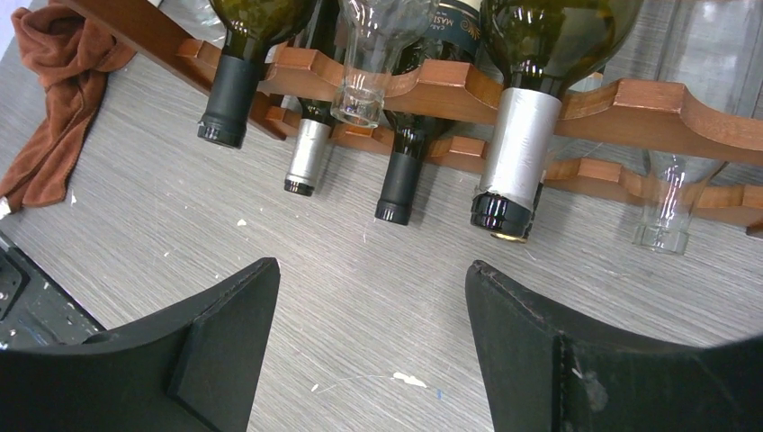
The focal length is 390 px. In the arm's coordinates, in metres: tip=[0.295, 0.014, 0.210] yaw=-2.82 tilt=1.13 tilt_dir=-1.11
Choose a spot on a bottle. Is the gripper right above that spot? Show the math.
Bottle: at (449, 42)
Spot straight below the gripper: (441, 293)
Error right in the picture ~ 0.027 m
Error up in the picture ~ 0.178 m
Picture right, in the arm's axes = (cos(yaw), sin(yaw)) = (cos(-2.82), sin(-2.82)) = (-0.949, -0.316)
Picture up, in the arm's axes = (-sin(yaw), cos(yaw)) = (0.316, -0.949)
Move = error right * picture right + error up * picture up = 0.027 * (-0.949, -0.316) + 0.178 * (0.316, -0.949) = (0.031, -0.177) m
Target = tip + move = (0.295, 0.014) + (0.031, -0.177) = (0.326, -0.163) m
Length of the move = sqrt(0.031**2 + (-0.177)**2) = 0.180 m
Lined up (within 0.02 m)? 0.180 >= 0.02, so no
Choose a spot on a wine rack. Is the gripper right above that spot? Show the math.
Wine rack: at (642, 114)
Spot straight below the gripper: (441, 293)
Error right in the picture ~ 0.116 m
Error up in the picture ~ 0.070 m
Picture right, in the arm's axes = (cos(yaw), sin(yaw)) = (cos(-2.82), sin(-2.82)) = (-0.949, -0.316)
Picture up, in the arm's axes = (-sin(yaw), cos(yaw)) = (0.316, -0.949)
Move = error right * picture right + error up * picture up = 0.116 * (-0.949, -0.316) + 0.070 * (0.316, -0.949) = (-0.088, -0.103) m
Target = tip + move = (0.295, 0.014) + (-0.088, -0.103) = (0.207, -0.089) m
Length of the move = sqrt((-0.088)**2 + (-0.103)**2) = 0.135 m
Lined up (within 0.02 m)? 0.135 >= 0.02, so no
